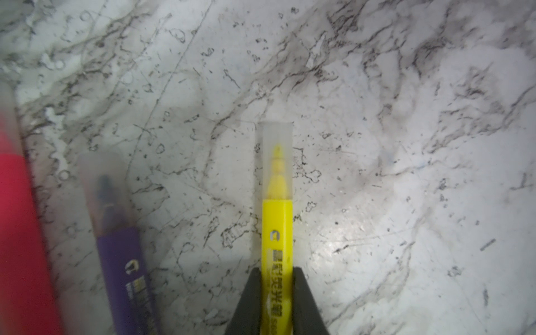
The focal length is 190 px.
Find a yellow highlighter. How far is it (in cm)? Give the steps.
Location: (276, 263)
Edges: (262, 228), (292, 229)
Span in pixels = sqrt((292 - 262)**2 + (229 - 228)**2) = 30 px
True span ~ 1.4 cm
Depth = focal length * true span / span in pixels = 190 * 1.4 / 30 = 8.9 cm
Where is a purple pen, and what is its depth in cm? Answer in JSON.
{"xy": [101, 166], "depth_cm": 9.3}
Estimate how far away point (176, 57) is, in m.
0.10
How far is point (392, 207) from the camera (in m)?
0.10
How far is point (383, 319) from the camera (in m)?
0.10
